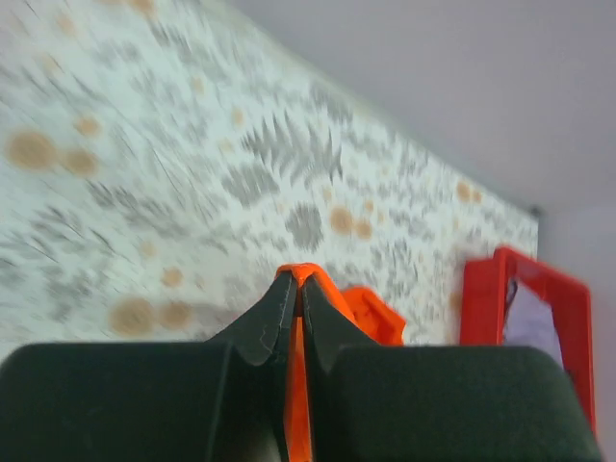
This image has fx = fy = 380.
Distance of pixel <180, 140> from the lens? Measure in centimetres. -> 42.1 centimetres.
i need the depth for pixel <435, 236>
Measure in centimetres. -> 62.1 centimetres.
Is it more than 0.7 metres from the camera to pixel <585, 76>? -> Nope.
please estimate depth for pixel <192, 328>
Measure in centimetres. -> 39.6 centimetres.
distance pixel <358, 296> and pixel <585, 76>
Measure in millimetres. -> 405 millimetres.
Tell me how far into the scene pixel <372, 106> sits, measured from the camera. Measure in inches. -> 23.4 inches.
